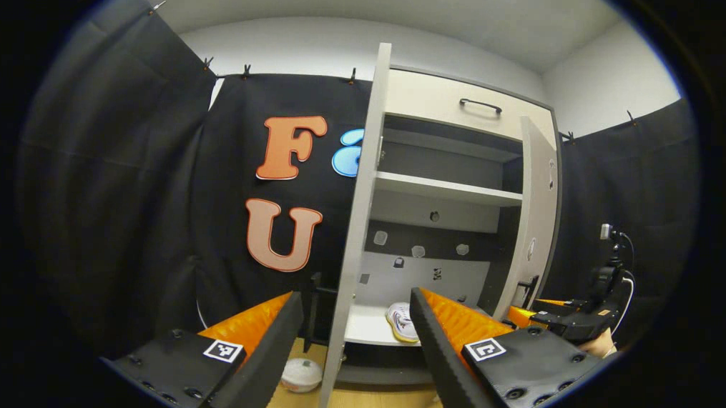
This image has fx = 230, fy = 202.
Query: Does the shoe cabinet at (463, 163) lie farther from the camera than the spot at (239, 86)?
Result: no
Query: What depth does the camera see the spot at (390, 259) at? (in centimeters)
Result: 74.1 centimeters
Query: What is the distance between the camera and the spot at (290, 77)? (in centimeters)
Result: 90.1 centimeters
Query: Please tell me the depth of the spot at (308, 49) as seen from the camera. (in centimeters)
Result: 137.0 centimeters
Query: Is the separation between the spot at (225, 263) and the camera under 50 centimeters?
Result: no
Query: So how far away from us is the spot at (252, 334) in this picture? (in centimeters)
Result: 8.7 centimeters
